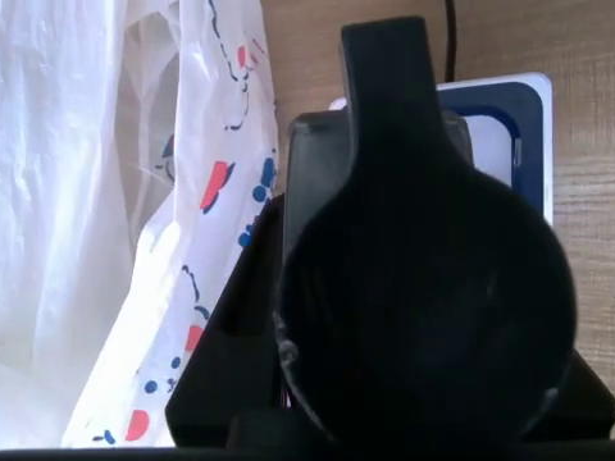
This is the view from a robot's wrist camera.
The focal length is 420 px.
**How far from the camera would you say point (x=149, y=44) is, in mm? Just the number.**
291

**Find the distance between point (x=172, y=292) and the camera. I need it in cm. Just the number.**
17.0

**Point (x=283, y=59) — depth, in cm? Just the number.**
28.9

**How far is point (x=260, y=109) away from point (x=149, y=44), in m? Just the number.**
0.120

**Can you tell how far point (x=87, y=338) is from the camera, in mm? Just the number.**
282

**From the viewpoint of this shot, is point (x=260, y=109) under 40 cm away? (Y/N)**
Y.

